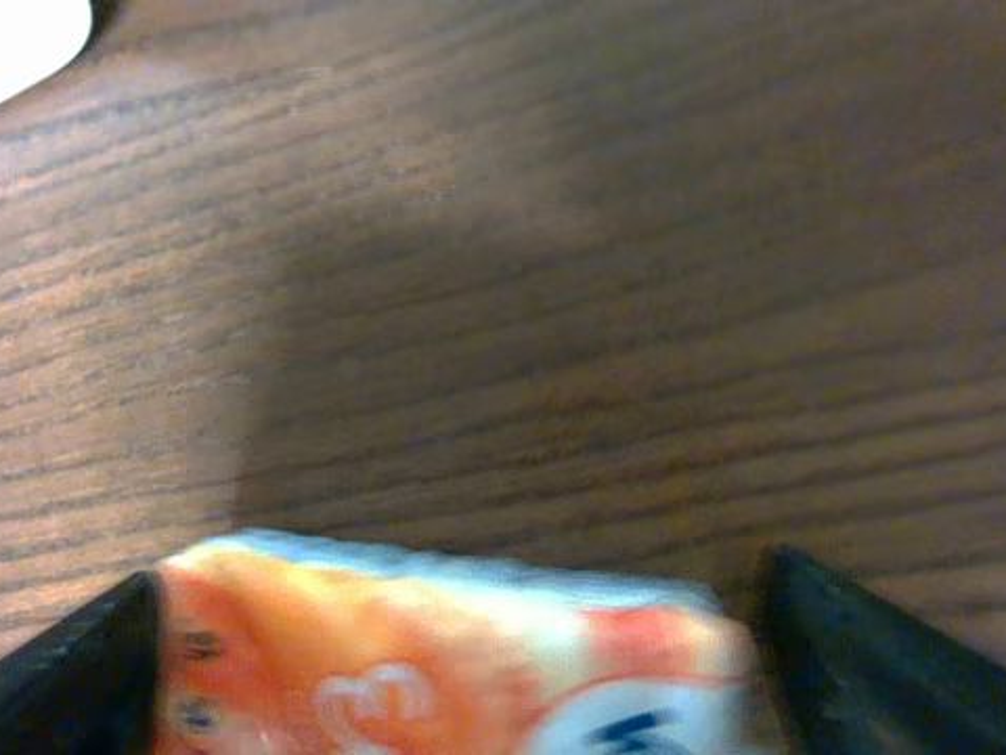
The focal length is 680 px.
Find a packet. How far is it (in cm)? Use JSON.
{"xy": [355, 649], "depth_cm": 7.9}
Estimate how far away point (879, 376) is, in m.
0.096
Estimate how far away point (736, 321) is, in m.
0.101
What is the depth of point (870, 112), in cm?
9.9
